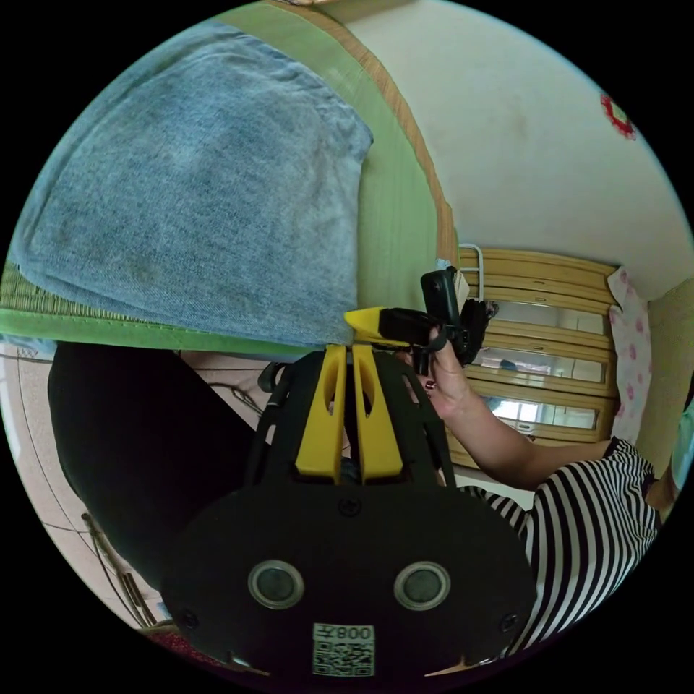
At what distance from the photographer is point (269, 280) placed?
0.492ft

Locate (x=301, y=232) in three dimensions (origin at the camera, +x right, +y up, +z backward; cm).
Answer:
(-4.7, 11.7, -17.1)

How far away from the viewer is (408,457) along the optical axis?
0.065m

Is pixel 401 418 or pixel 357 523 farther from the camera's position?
pixel 401 418

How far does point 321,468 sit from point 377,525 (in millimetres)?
27

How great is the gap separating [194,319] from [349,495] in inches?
5.43

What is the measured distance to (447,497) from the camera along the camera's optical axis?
0.047 m

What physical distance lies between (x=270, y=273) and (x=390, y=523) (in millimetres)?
172

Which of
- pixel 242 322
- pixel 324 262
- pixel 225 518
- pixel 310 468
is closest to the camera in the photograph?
pixel 225 518

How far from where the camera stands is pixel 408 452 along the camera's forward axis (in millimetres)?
67

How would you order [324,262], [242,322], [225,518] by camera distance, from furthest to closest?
[324,262], [242,322], [225,518]

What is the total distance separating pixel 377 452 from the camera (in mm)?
68

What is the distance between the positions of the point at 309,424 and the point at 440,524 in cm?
5.8

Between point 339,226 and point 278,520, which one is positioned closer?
point 278,520

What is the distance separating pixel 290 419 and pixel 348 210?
262 mm

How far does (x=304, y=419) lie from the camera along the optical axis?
7.8 cm

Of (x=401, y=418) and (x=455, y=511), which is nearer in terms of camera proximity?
(x=455, y=511)

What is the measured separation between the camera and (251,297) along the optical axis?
0.139 m

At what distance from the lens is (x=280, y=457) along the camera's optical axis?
65 millimetres

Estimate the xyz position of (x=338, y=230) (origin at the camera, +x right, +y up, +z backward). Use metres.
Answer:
(-0.014, 0.145, -0.213)

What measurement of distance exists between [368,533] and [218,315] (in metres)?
0.146

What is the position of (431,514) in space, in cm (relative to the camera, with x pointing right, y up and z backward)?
(2.2, -4.4, -4.4)

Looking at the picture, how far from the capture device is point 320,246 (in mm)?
193
